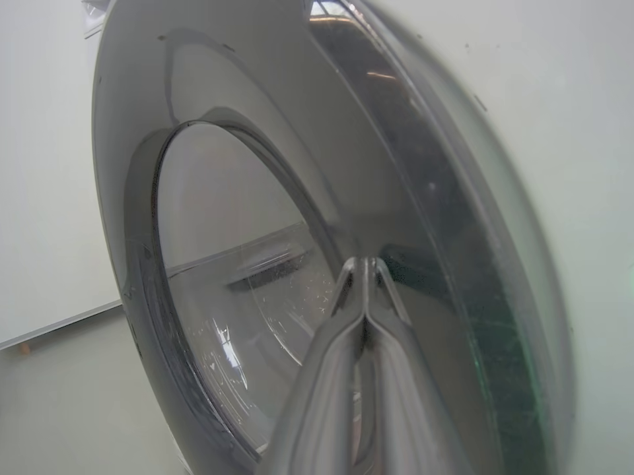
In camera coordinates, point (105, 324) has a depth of one thousand twenty-four millimetres.
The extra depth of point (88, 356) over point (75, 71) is one hundred fifty millimetres.
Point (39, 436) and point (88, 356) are two hundred forty-five millimetres apart.
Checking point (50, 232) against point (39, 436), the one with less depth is point (39, 436).
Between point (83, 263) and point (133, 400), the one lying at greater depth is point (83, 263).
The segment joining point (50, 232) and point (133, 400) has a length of four hundred forty-six millimetres.
